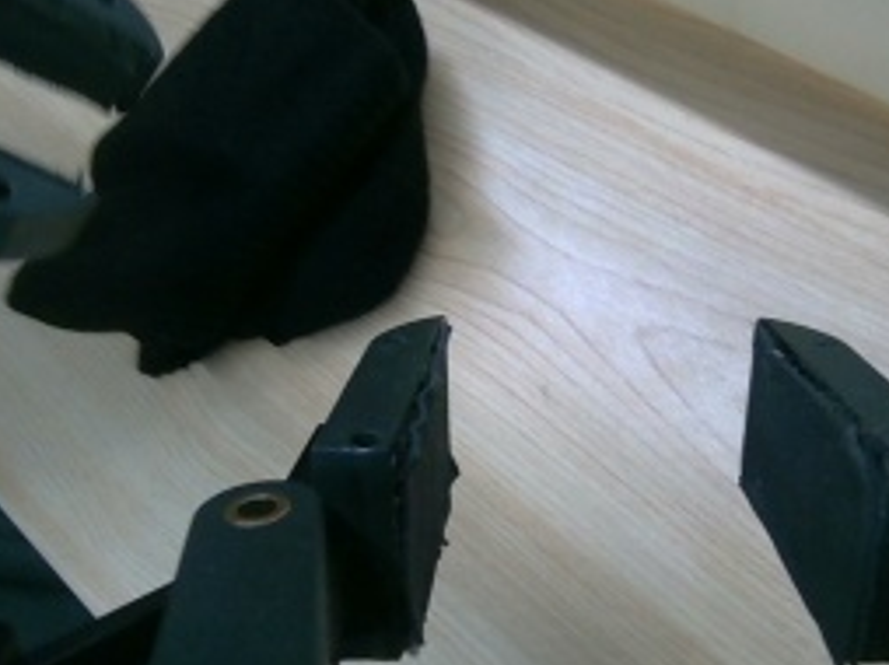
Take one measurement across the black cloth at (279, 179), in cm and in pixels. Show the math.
Physical span ≈ 10.8 cm
Edges: (140, 337), (418, 22)
Span in pixels = √((418 − 140)² + (337 − 22)²) = 420 px
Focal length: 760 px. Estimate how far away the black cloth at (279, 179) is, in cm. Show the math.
Distance = focal length × physical span ÷ span in pixels = 760 × 10.8 ÷ 420 = 19.5 cm
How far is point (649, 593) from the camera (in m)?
0.160
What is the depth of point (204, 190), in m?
0.186
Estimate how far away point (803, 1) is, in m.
0.157
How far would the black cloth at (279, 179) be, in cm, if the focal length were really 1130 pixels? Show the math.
Distance = focal length × physical span ÷ span in pixels = 1130 × 10.8 ÷ 420 = 29.1 cm
